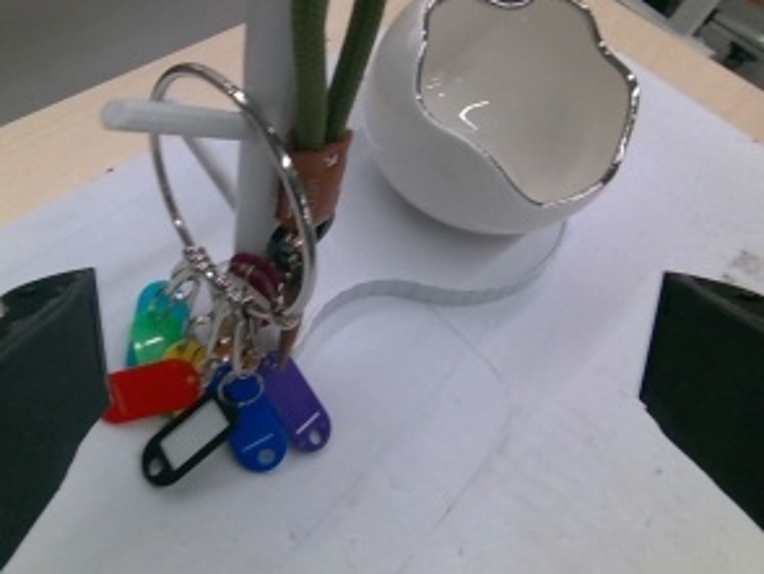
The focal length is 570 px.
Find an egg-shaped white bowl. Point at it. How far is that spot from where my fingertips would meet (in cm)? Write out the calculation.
Where the fingertips would meet: at (365, 299), depth ≈ 11.4 cm
Egg-shaped white bowl: at (497, 97), depth ≈ 32.2 cm
Forward = object depth - fingertip depth = 32.2 - 11.4 = 20.8 cm
Right of the fingertips ≈ 9.3 cm
Down from the fingertips ≈ -10.2 cm
Total distance = √(forward² + right² + down²) = √(20.8² + 9.3² + (-10.2)²) = 25.0 cm
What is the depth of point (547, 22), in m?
0.296
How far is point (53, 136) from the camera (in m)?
0.339
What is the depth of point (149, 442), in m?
0.232
